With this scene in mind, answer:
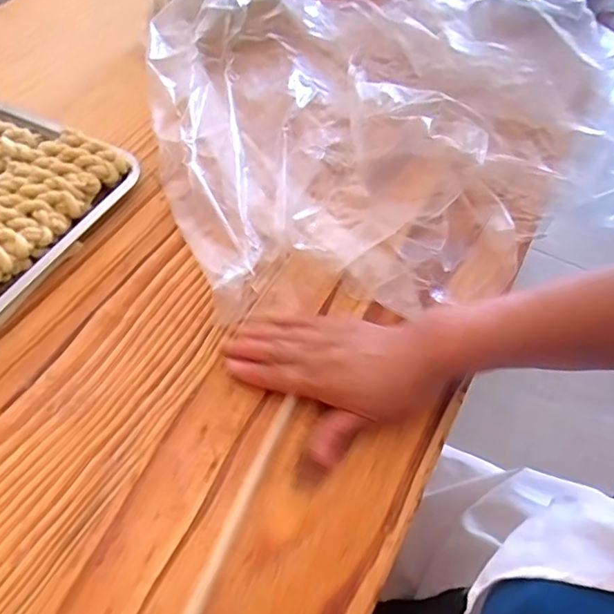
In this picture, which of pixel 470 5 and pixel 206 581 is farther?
pixel 470 5

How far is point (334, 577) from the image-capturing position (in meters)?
0.36

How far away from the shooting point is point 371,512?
1.250 ft

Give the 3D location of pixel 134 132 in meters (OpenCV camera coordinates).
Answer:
(-0.182, -0.184, 0.574)

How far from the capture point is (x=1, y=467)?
0.39 m

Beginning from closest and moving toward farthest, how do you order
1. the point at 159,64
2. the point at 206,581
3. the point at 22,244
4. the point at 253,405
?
the point at 206,581
the point at 253,405
the point at 22,244
the point at 159,64

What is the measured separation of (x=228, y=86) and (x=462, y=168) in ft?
0.84

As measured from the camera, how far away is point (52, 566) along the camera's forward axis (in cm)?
36.0

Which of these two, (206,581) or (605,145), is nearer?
(206,581)

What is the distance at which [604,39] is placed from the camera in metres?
0.50

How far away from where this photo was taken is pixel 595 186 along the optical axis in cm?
47.1

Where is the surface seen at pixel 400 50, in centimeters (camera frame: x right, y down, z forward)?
(9.3, -25.5, 53.9)

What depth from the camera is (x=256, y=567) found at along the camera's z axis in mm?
361

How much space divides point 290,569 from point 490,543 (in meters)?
0.16

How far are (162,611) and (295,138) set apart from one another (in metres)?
0.41

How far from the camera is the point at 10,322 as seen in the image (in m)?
0.45

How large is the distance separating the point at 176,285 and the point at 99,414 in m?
0.12

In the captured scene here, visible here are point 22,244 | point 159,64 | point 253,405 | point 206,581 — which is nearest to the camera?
point 206,581

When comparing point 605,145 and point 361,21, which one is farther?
point 361,21

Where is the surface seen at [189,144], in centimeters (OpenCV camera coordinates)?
(-11.0, -15.3, 51.1)

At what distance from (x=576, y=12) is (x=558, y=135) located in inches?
3.84

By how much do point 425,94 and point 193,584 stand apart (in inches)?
16.50

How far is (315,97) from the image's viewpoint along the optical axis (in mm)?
553
